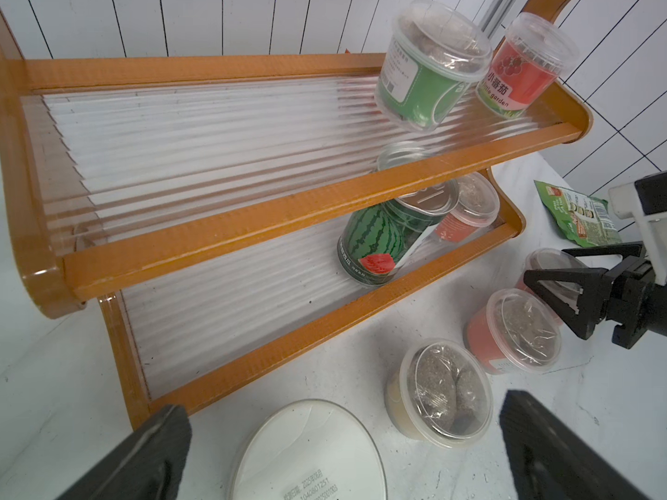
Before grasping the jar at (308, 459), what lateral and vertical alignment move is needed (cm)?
left 1 and down 9
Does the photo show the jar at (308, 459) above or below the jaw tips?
Below
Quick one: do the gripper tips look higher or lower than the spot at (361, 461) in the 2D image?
Higher
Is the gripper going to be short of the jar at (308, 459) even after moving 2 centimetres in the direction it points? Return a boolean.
True
